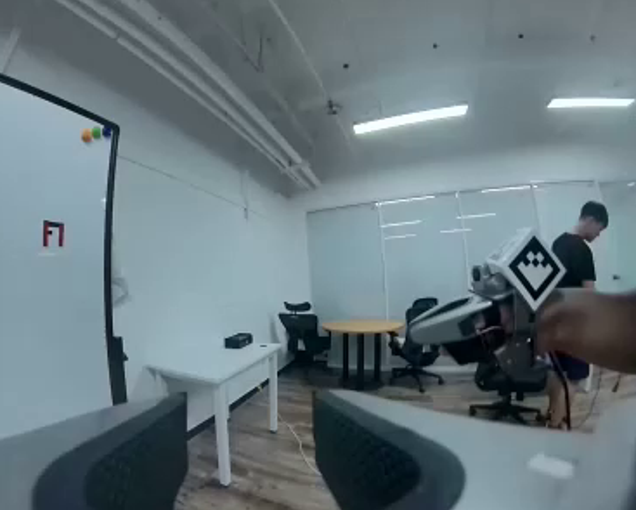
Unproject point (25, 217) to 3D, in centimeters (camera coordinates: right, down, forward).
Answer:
(-56.1, -8.5, 30.8)

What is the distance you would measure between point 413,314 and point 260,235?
81.50 inches

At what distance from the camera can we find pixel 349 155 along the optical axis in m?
4.194

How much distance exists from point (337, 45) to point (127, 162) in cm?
262.2

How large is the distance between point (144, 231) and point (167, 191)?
1.419ft

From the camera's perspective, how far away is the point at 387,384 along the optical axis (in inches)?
126.37

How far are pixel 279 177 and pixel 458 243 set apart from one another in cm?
284.2

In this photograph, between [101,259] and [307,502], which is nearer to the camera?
[101,259]

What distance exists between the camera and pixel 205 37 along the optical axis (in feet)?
6.869

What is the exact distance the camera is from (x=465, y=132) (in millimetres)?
3797

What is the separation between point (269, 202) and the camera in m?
3.675

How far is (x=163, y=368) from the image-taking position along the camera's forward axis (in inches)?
55.67

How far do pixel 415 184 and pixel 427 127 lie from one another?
0.947m

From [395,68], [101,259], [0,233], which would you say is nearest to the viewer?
[0,233]

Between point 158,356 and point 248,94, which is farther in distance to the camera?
point 248,94

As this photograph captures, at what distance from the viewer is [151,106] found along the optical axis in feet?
5.623

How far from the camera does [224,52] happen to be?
233.2cm

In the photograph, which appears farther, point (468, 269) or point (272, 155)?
point (468, 269)

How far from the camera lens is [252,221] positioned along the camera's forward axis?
3.134 metres

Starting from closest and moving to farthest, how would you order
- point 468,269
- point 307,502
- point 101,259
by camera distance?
point 101,259, point 307,502, point 468,269

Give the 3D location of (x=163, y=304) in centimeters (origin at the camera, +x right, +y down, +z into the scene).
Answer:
(-112.1, 37.0, 167.8)

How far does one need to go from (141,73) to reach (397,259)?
378.3 centimetres

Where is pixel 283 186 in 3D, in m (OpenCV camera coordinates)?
(-0.541, -1.132, 4.243)
